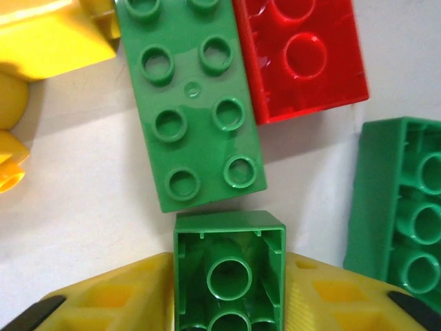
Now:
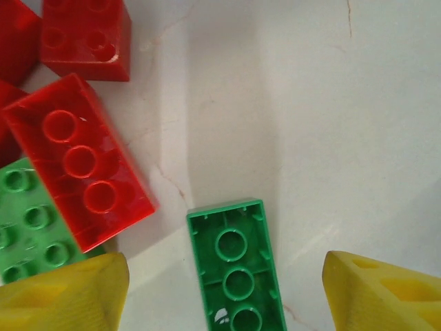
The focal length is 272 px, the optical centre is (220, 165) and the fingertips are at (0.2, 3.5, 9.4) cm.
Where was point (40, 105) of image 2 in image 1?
out of view
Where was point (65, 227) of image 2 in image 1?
[243, 82]
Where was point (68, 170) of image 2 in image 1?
[275, 4]
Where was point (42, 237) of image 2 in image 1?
[211, 86]
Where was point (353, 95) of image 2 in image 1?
out of view
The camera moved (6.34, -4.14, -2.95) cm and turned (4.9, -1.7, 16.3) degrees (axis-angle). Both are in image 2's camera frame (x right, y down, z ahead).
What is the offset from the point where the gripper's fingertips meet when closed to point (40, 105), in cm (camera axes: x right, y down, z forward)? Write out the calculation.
Match in image 1: out of view, so can't triangulate
Estimated depth: about 10.5 cm
Right of the camera = (x - centre x) * depth / focal length = (40 - 220) * 10.5 / 272 = -6.9 cm
Down from the camera = (y - centre y) * depth / focal length = (105 - 165) * 10.5 / 272 = -2.3 cm
From the fingertips = (right, down, depth) - fingertips = (-6.9, -2.3, 10.5) - (0.2, 3.5, 9.4) = (-7.1, -5.8, 1.1) cm
If I closed now, would that point be between the fingertips? no
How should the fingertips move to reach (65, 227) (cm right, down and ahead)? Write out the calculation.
Match in image 1: (243, 82)
Lens distortion: small
Corrected for the turn = (243, 82) rotated by (-4.9, 1.7, -16.3) degrees = (230, 102)
Shift in x = 230 - 65 = 165 px
Pixels from centre = 230 - 220 = 10 px
Depth = (focal length * move right - pixels from centre * move ahead) / shift = (272 * 6.34 - 10 * (-2.95)) / 165 = (1724.48 - (-29.5)) / 165 = 1753.98 / 165 = 10.6 cm
Right of the camera = (x - centre x) * depth / focal length = (65 - 220) * 10.6 / 272 = -6.0 cm
Down from the camera = (y - centre y) * depth / focal length = (227 - 165) * 10.6 / 272 = 2.4 cm
From the fingertips = (right, down, depth) - fingertips = (-6.0, 2.4, 10.6) - (0.2, 3.5, 9.4) = (-6.2, -1.1, 1.2) cm
If I closed now, would that point be between the fingertips? no
